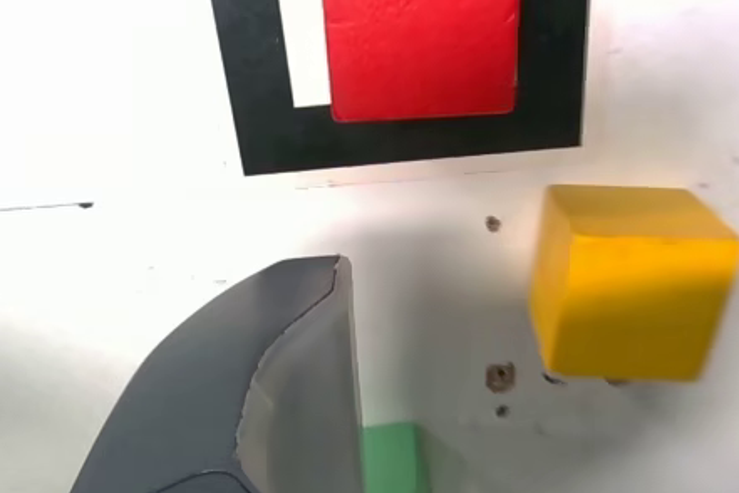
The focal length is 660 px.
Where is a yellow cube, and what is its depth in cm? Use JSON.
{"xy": [632, 279], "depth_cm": 15.8}
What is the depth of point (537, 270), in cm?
19.4
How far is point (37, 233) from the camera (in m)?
0.21
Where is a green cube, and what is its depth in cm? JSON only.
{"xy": [394, 470], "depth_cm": 21.8}
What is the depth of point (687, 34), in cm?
16.6
